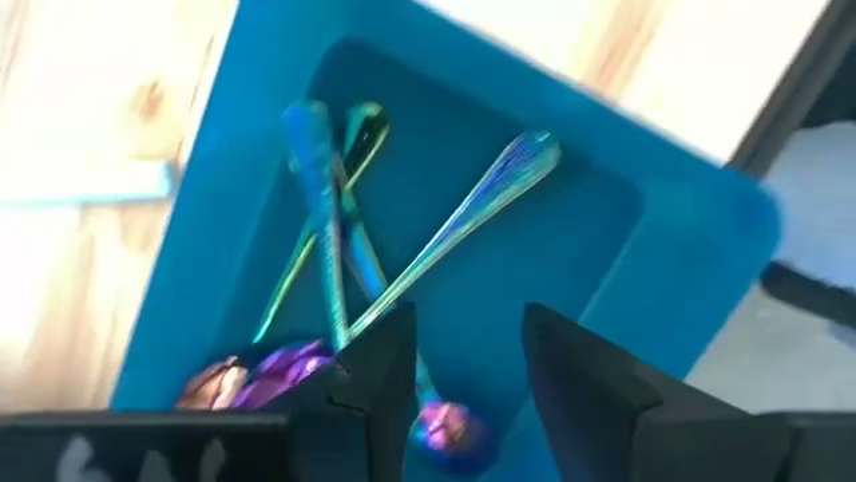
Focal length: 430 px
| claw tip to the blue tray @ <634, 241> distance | 13.4 centimeters. |
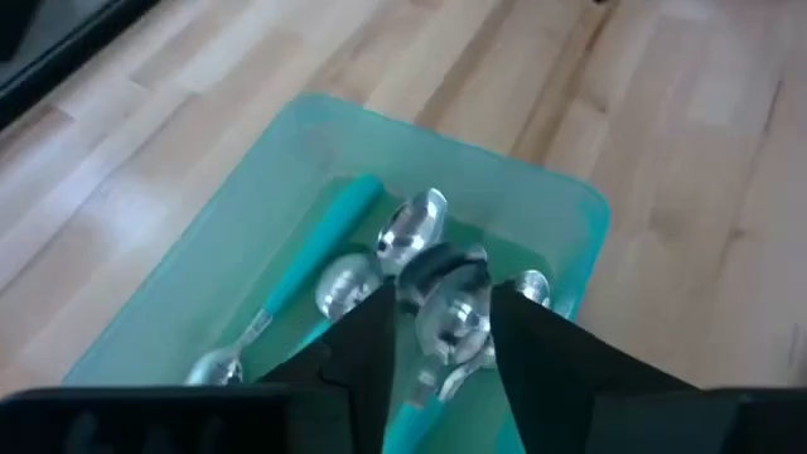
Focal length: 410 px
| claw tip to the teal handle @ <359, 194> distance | 17.0 centimeters. |
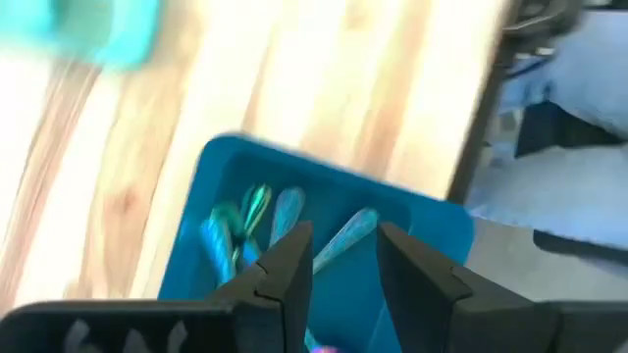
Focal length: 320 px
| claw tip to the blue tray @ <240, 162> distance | 15.3 centimeters. |
